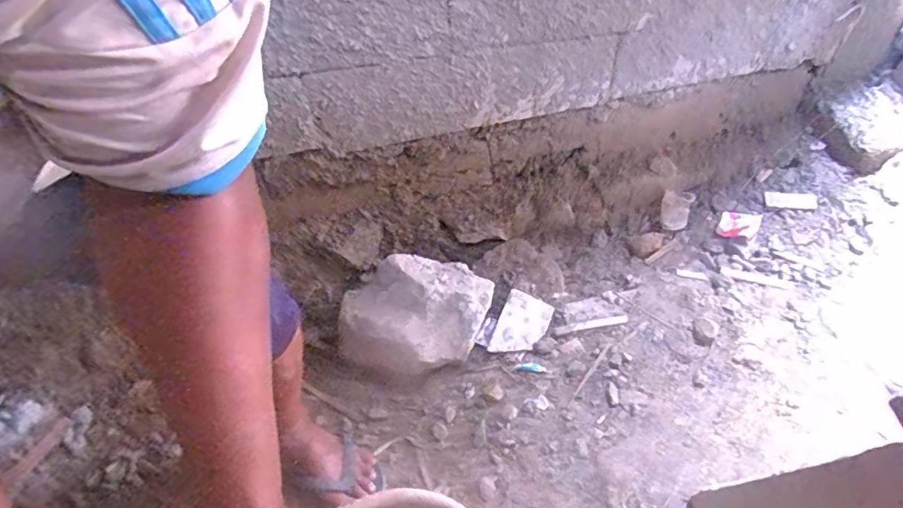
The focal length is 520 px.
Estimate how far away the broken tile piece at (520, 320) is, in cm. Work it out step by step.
Edge pixels: (519, 290), (491, 352)
Actual span ≈ 14.0 cm
Span in pixels = √((519 - 491)² + (352 - 290)²) = 68 px
Depth = focal length · actual span / span in pixels = 520 · 14.0 / 68 = 107.1 cm
